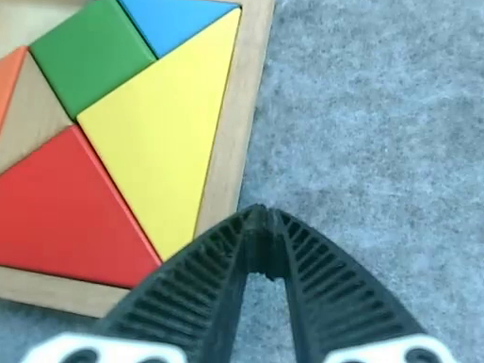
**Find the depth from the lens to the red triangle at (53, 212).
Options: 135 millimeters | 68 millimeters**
135 millimeters

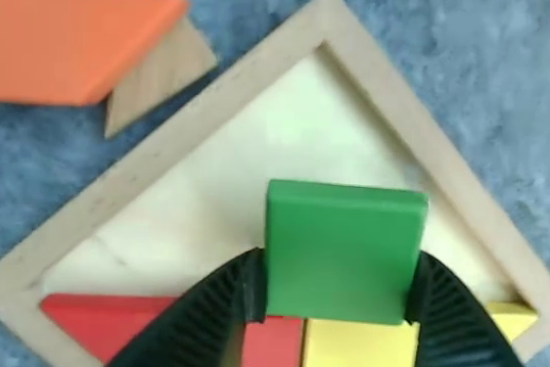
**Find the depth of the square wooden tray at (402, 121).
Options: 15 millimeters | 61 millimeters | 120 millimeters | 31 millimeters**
120 millimeters

